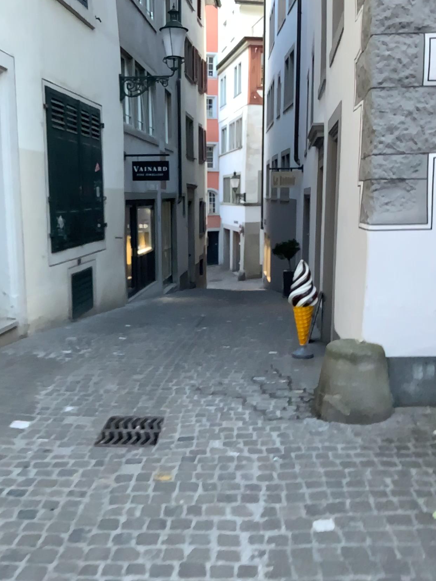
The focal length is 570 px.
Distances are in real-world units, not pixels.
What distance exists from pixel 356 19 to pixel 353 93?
1.62ft

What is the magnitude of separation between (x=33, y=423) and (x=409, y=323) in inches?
98.0

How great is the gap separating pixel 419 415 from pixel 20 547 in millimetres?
2443

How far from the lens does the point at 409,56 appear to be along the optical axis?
11.1 feet

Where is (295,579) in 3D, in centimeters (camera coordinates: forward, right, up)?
(204, 27, -103)

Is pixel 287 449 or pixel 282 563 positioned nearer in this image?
pixel 282 563

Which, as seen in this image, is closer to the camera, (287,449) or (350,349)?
(287,449)

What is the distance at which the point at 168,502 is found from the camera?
262 centimetres

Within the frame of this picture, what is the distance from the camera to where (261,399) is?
160 inches

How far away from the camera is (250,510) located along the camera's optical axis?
2525 mm

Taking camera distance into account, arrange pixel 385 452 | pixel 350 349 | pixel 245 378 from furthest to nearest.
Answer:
pixel 245 378, pixel 350 349, pixel 385 452

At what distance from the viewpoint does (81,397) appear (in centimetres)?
419

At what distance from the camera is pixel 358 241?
12.1 ft

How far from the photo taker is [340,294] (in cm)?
466

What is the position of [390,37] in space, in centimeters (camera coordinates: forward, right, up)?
(338, 104, 152)

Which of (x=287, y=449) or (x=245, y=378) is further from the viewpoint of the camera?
(x=245, y=378)

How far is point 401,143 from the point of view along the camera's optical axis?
3.49 metres

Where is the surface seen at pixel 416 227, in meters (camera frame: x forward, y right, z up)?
(3.56, 1.25, 0.39)

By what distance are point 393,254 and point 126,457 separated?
6.66 feet

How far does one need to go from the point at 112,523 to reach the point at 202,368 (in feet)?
8.33

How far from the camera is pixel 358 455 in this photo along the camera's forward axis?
9.97 ft

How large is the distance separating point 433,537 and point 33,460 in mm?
2026

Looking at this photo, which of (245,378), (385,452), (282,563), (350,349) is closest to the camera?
(282,563)
